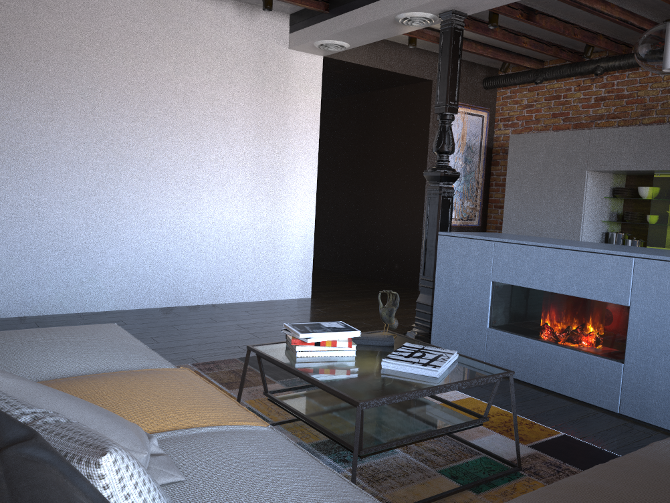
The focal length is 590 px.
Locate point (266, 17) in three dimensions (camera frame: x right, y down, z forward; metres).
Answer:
(-0.63, -2.15, 5.47)

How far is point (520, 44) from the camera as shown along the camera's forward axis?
577cm

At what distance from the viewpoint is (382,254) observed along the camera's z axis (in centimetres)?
750

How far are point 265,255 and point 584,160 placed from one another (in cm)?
319

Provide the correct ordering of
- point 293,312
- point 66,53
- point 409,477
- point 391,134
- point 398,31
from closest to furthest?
point 409,477, point 66,53, point 398,31, point 293,312, point 391,134

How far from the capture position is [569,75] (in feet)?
20.7

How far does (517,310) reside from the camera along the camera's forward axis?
11.7ft

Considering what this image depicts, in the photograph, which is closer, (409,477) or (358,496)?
(358,496)

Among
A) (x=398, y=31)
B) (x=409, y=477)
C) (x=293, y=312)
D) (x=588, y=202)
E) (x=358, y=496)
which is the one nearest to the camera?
(x=358, y=496)

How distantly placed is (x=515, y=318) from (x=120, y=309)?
10.5 feet

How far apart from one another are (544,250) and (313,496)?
2.51 meters

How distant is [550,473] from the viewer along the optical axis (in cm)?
232

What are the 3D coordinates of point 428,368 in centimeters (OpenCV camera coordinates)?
(34, 43, 217)

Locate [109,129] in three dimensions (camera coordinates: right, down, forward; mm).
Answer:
(-1810, -982, 4778)

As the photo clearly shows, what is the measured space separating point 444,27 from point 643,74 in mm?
2831

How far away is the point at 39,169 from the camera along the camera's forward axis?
4517 millimetres

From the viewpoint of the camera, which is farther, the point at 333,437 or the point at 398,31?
the point at 398,31

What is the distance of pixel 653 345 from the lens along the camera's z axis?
289cm

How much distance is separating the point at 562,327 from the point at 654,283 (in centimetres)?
58

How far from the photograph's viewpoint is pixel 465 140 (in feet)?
23.2

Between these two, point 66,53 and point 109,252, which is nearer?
point 66,53

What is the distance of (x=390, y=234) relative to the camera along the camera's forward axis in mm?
7363

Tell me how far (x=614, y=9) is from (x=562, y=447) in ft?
12.6
